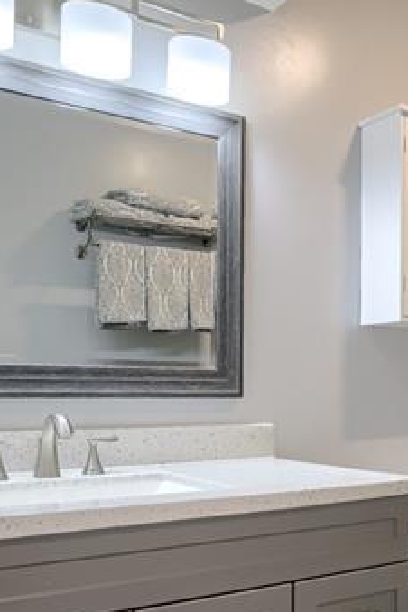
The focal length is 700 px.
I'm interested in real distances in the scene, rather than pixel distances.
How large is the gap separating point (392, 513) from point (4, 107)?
4.03ft

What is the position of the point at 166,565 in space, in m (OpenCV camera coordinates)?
(-0.06, 0.43, 1.14)

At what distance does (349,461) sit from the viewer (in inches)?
79.6

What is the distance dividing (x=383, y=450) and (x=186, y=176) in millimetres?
1001

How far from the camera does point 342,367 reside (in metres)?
2.05

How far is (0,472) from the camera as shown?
58.1 inches

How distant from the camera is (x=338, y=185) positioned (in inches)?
82.9

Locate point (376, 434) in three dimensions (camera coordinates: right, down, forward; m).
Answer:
(0.53, 0.40, 2.08)

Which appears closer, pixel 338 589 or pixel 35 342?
pixel 338 589

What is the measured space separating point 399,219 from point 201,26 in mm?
720

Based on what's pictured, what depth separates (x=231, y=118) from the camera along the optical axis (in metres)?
1.94

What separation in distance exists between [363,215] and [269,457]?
79 cm

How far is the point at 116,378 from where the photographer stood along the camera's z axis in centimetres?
170

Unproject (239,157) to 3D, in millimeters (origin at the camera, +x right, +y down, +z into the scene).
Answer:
(102, -387, 1926)

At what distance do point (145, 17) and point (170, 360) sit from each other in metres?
0.84

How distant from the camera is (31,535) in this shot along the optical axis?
104 centimetres

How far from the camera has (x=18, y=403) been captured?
1.61m

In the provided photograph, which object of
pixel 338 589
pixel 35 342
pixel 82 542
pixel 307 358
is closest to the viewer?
pixel 82 542

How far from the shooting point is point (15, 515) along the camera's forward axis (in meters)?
1.03

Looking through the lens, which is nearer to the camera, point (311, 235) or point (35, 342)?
point (35, 342)

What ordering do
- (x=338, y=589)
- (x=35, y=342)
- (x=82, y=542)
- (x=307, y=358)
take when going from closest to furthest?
(x=82, y=542) → (x=338, y=589) → (x=35, y=342) → (x=307, y=358)

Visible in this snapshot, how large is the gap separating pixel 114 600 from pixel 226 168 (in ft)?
3.88

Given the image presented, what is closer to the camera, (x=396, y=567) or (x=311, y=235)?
(x=396, y=567)
